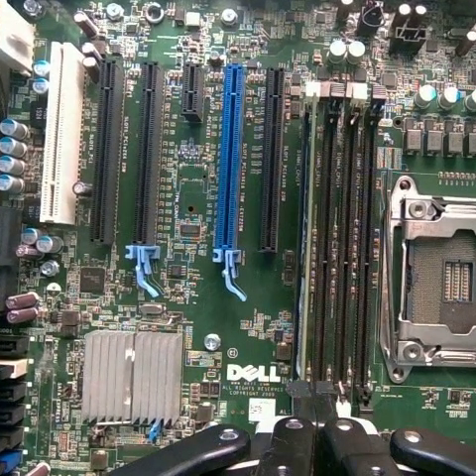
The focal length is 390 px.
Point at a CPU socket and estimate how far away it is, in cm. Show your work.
Pixel: (459, 279)
Edges: (459, 366), (464, 197)
Size in pixels = sqrt((464 - 459)^2 + (366 - 197)^2) = 169 px
Physical size: about 8.4 cm
Distance from the camera = focal length * physical size / size in pixels = 390 * 8.4 / 169 = 19.4 cm
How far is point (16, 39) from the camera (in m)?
0.184
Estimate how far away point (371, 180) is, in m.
0.196
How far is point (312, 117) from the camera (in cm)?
16.9
